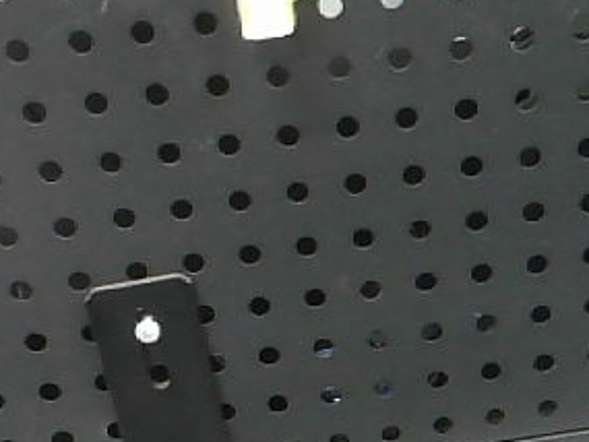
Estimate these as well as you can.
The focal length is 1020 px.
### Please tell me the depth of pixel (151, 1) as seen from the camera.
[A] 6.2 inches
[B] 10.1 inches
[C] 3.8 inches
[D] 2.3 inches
B

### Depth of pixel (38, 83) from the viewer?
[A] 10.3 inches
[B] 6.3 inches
A

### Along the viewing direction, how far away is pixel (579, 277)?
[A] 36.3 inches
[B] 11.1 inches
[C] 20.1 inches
B

